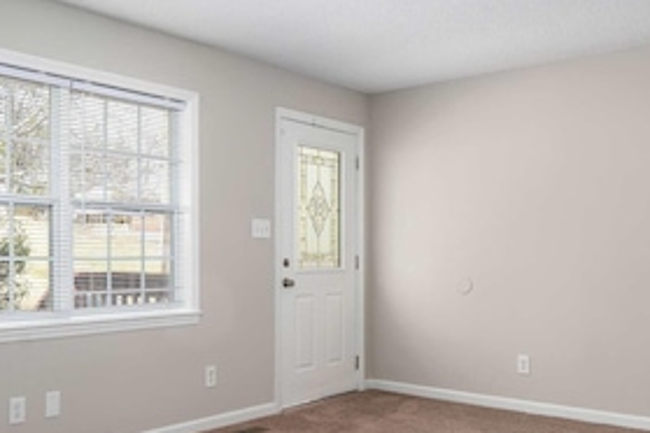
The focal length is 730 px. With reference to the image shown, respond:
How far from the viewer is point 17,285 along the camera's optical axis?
12.5 ft

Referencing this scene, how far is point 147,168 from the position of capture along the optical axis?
453 centimetres

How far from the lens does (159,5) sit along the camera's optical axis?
4.10m

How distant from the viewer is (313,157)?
5.77 meters

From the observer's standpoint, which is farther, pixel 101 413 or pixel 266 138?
pixel 266 138

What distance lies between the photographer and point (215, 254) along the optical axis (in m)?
4.83

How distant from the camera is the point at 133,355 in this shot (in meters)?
4.26

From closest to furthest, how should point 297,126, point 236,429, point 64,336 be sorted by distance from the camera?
point 64,336
point 236,429
point 297,126

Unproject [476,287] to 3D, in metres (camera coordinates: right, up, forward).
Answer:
(1.15, -0.56, 5.58)

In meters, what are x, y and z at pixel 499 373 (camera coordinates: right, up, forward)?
(1.31, -1.19, 5.41)

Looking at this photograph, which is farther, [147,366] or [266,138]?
[266,138]

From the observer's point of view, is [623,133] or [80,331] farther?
[623,133]

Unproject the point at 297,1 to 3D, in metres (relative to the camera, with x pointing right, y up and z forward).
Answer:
(-0.16, 1.16, 4.04)

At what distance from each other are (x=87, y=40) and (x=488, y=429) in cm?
345

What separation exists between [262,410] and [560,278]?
232cm

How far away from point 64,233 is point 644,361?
12.3 feet

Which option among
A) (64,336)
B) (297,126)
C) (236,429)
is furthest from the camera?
(297,126)

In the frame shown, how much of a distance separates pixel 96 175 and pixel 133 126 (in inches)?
16.6

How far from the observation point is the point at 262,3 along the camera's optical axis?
408cm

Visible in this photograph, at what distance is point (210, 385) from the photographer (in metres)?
4.73

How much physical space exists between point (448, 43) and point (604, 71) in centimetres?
114

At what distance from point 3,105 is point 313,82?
2.53 meters

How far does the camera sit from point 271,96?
532 cm
